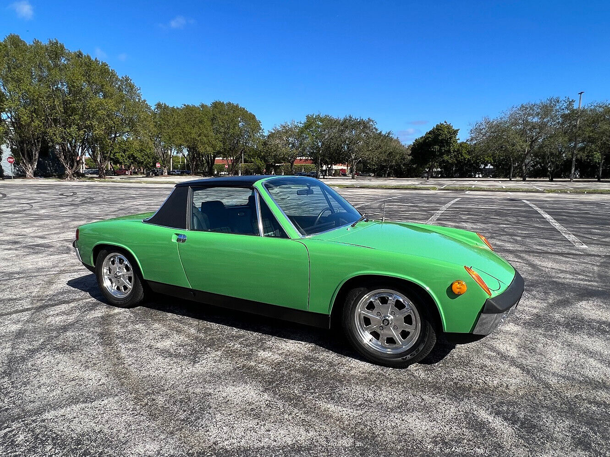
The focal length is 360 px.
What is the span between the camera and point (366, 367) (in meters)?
2.90

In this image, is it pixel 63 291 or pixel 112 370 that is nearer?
pixel 112 370

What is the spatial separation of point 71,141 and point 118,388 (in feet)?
144

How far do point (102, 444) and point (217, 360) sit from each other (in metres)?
1.04

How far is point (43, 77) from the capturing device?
3509 cm

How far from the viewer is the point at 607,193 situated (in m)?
24.5

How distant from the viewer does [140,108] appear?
43.4m

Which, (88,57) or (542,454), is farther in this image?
(88,57)

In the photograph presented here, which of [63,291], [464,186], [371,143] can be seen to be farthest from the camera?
[371,143]

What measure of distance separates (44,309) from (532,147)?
1981 inches

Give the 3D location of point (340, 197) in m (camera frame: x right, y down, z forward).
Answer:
(0.41, -0.36, 4.12)

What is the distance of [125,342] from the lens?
3.31m

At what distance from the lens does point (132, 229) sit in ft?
12.7

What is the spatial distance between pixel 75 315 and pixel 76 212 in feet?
34.8

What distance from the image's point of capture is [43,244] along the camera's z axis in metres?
7.43

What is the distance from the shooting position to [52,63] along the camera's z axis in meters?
35.8

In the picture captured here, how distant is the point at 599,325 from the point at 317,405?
3158 mm

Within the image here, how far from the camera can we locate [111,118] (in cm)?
3891

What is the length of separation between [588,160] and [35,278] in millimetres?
67910

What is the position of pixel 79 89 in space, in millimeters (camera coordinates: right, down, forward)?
(-22769, -14028, 36062)

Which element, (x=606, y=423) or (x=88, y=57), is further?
(x=88, y=57)

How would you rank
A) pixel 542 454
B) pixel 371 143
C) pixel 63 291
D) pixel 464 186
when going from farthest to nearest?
pixel 371 143, pixel 464 186, pixel 63 291, pixel 542 454

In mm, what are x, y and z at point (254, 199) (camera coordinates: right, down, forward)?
(-483, -272, 3383)
